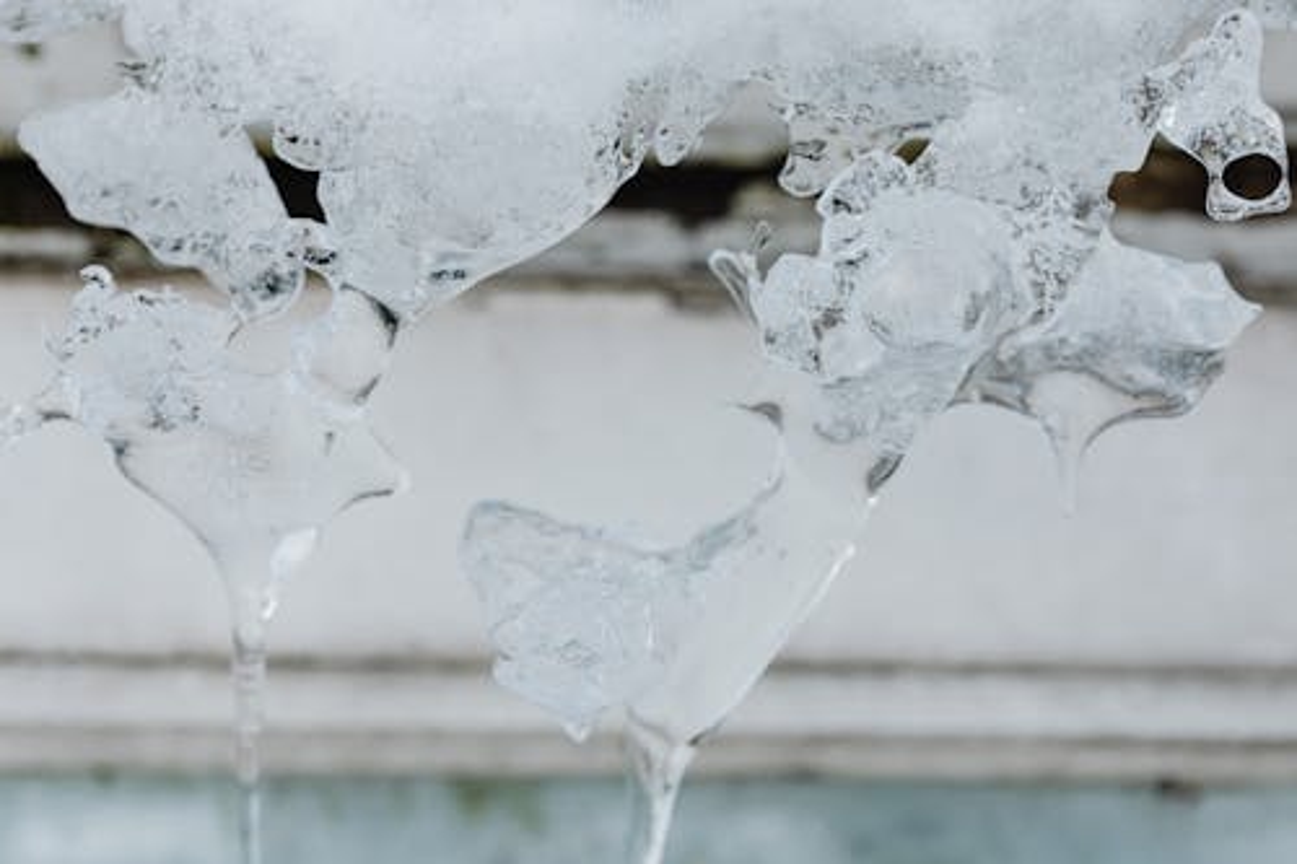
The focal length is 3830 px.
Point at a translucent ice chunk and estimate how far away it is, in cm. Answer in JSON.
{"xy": [1116, 348], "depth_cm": 59.8}
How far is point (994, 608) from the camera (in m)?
0.716
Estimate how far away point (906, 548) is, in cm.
71.4
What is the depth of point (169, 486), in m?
0.605
